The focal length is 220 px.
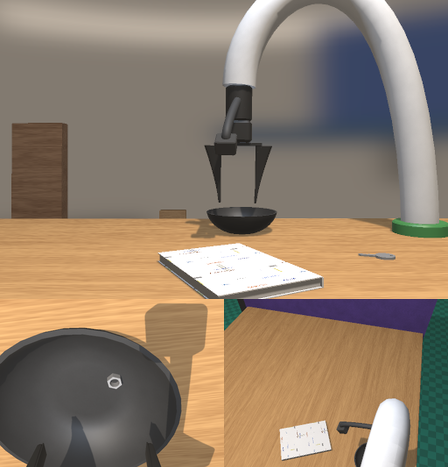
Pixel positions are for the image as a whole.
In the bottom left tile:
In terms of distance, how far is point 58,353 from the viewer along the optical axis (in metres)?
0.15

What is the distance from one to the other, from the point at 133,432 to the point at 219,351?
0.09 meters

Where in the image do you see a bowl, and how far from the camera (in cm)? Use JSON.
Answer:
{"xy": [80, 402], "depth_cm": 17.8}

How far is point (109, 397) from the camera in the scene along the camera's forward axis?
17.5 cm

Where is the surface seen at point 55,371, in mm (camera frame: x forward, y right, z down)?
(160, -41, -8)

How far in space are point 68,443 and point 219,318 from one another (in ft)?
0.49

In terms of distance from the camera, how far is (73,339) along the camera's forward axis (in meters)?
0.14

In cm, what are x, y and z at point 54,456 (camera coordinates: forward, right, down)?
(18.2, -4.6, 5.8)

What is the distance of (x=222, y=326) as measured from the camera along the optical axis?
147 mm

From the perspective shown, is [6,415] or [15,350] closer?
[15,350]

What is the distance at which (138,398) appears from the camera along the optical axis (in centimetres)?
17.2

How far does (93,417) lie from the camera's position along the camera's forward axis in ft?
0.62

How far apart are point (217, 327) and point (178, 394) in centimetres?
5.5

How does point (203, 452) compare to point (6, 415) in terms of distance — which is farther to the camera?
point (203, 452)

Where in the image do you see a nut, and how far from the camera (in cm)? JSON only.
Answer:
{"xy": [116, 384], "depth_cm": 16.5}

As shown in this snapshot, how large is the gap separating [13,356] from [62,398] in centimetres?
5.8

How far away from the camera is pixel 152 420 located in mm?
169

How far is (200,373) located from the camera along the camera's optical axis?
0.555 ft
